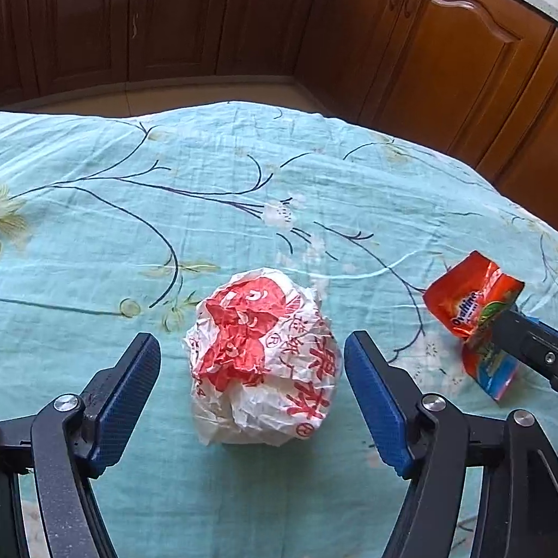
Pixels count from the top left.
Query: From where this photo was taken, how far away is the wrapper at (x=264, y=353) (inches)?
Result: Maybe 4.1 inches.
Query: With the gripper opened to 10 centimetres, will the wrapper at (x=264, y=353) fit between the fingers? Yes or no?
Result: Yes.
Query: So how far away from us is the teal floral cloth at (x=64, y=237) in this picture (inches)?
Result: Its depth is about 6.6 inches.
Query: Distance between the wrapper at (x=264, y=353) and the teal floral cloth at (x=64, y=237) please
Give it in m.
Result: 0.132 metres or so.
